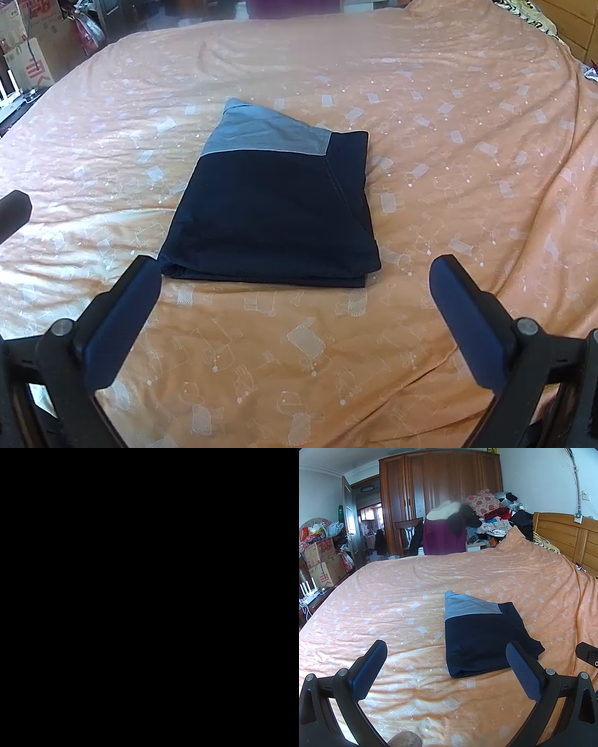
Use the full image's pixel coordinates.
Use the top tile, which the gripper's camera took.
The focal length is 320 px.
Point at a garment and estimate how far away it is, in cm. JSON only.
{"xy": [277, 217], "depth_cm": 39.5}
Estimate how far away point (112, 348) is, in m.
0.069
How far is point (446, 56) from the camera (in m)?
0.740
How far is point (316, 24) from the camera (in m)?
1.151
